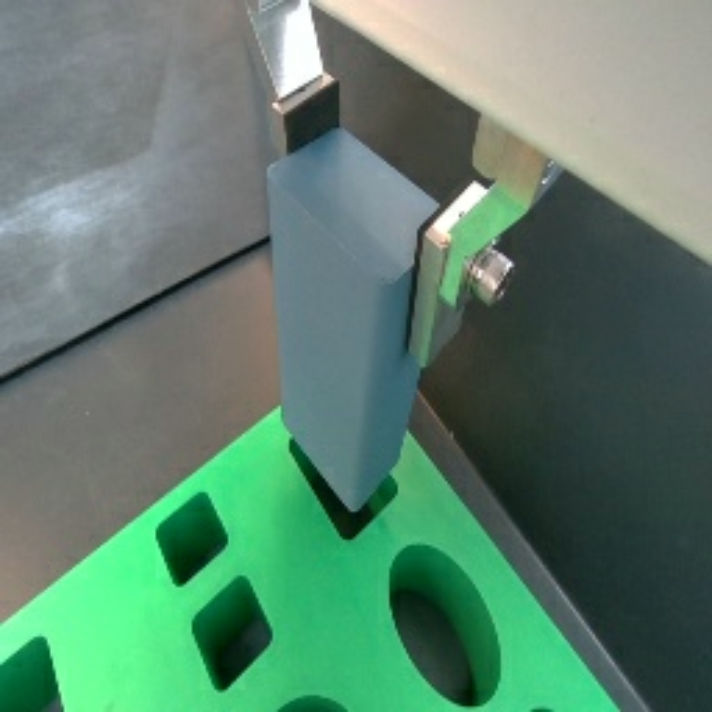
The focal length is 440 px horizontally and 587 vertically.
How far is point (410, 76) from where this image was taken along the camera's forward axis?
0.267 m

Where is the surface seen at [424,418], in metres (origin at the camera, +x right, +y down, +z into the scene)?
(0.051, 0.032, 0.293)

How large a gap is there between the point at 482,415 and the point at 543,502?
0.163 ft

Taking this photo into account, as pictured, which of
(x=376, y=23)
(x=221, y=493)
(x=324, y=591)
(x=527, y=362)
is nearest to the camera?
(x=376, y=23)

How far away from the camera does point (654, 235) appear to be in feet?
0.589

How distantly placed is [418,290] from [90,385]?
0.900 feet

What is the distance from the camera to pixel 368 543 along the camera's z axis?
20.2 cm

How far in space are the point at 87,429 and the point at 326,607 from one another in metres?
0.197

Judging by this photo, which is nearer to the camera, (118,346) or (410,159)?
(410,159)

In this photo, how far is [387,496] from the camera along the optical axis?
9.20 inches

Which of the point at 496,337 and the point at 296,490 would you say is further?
the point at 496,337

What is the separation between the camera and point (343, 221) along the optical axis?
0.401 feet

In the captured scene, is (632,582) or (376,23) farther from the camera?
(632,582)

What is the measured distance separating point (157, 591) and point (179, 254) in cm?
21.6

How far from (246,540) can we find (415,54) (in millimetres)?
172

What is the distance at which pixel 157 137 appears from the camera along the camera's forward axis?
13.46 inches

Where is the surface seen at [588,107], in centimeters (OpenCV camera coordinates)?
(3.6, -2.8, 6.5)

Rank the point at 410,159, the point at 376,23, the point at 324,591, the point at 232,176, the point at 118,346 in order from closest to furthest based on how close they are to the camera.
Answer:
the point at 376,23 → the point at 324,591 → the point at 410,159 → the point at 118,346 → the point at 232,176

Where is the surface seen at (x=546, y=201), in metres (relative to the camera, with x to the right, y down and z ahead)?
(0.098, -0.057, 0.213)

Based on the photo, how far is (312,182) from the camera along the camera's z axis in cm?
12.8

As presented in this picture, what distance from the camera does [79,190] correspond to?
320 mm

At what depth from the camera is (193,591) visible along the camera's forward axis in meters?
0.190

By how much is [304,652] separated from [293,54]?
167mm
